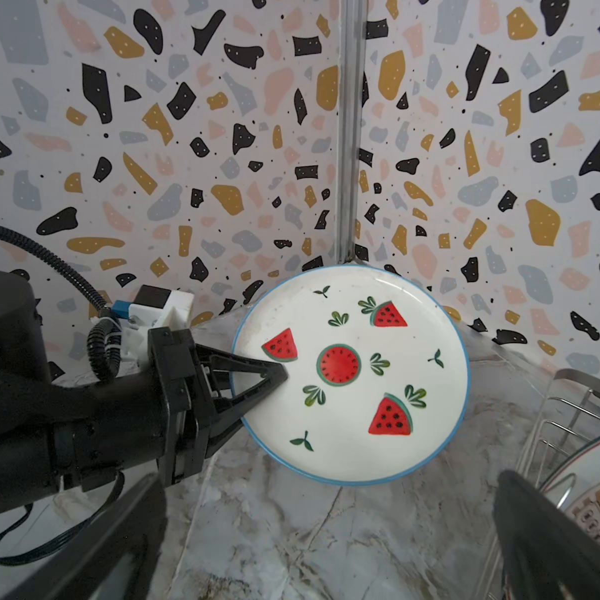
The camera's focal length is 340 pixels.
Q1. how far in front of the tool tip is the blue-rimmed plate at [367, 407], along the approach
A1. 14.7 cm.

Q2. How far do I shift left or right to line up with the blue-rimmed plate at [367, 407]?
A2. 3.2 cm right.

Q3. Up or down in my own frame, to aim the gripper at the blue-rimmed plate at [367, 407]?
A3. Down.

